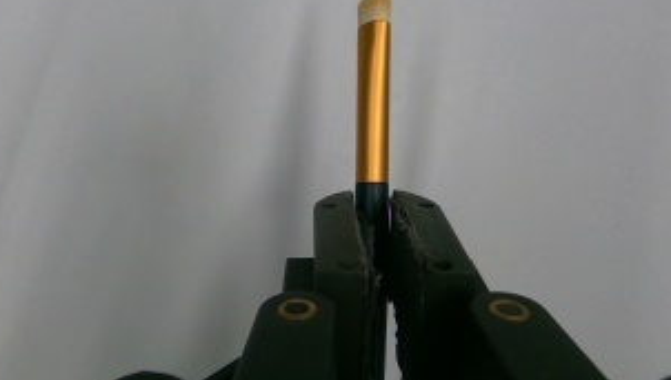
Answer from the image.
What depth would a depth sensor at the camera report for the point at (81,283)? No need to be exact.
Roughly 14 cm.
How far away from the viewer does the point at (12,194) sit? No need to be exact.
Approximately 15 cm.
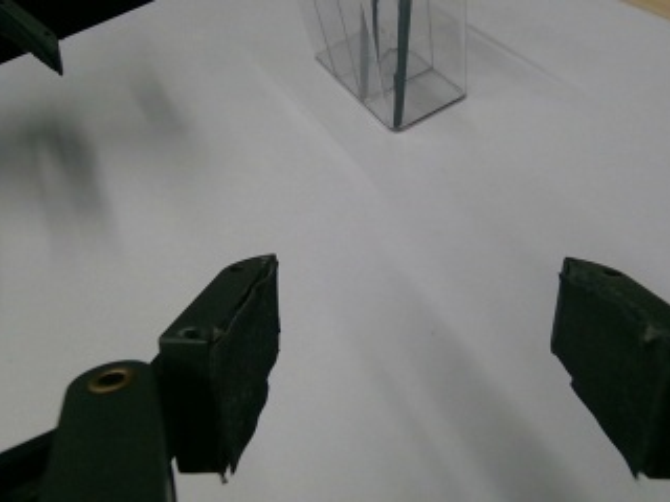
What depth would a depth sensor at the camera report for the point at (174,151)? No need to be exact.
Roughly 34 cm.
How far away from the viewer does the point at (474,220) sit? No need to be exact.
Approximately 23 cm.
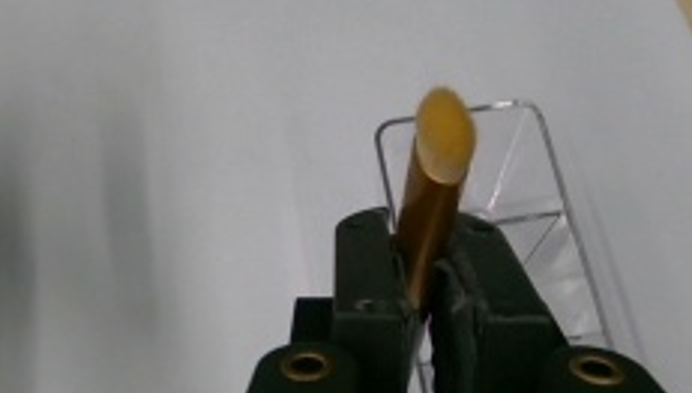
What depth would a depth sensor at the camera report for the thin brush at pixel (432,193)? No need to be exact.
Roughly 8 cm.
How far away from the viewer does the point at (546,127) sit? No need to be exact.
Approximately 35 cm.
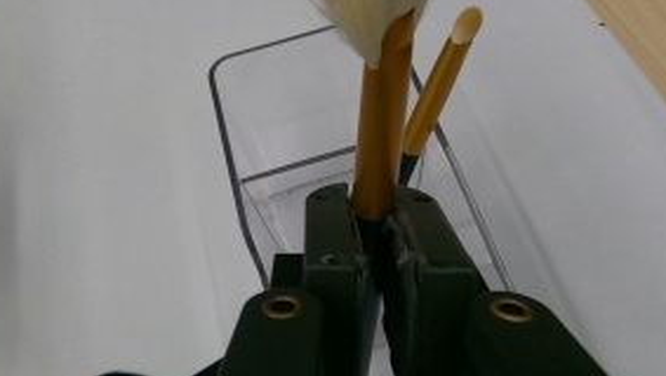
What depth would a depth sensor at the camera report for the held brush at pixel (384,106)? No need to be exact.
Roughly 9 cm.
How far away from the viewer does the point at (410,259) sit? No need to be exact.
Approximately 8 cm.
